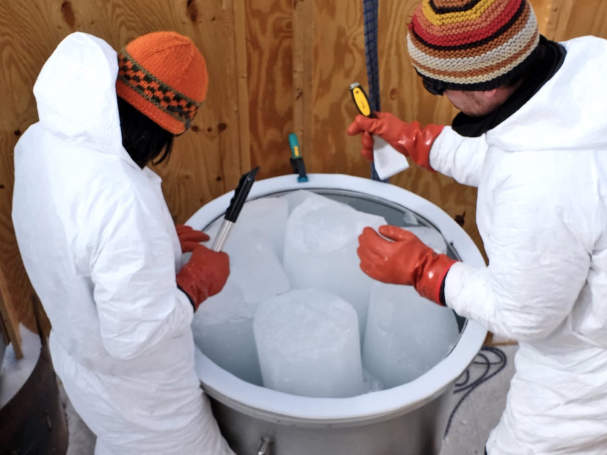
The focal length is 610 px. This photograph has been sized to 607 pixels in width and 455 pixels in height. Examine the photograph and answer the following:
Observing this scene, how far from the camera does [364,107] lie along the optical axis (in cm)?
141

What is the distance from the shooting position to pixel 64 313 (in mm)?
1092

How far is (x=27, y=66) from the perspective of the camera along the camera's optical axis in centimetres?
142

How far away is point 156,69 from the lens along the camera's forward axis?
97cm

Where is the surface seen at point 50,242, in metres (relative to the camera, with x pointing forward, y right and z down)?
(1.02, -0.42, 0.02)

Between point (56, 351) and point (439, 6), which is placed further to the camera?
point (56, 351)

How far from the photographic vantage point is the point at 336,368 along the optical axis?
46.9 inches

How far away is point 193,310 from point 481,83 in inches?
25.3

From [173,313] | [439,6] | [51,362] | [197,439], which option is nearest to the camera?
[439,6]

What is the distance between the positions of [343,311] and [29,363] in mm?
1084

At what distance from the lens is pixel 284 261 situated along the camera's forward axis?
1483 millimetres

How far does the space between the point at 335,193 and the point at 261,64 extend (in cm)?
38

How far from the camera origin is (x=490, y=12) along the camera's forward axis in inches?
33.6

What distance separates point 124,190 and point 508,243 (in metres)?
0.62

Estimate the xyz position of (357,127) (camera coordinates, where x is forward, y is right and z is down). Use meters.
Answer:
(1.44, 0.13, -0.24)

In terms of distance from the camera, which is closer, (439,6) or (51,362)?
(439,6)

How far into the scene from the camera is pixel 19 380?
69.8 inches

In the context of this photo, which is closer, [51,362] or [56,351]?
[56,351]

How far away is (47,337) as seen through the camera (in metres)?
1.82

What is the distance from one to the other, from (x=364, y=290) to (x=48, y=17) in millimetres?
947

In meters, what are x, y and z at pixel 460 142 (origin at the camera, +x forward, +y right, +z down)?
(1.36, 0.35, -0.19)

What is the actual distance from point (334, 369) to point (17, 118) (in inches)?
38.1

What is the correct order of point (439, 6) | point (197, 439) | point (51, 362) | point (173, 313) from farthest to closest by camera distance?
point (51, 362), point (197, 439), point (173, 313), point (439, 6)
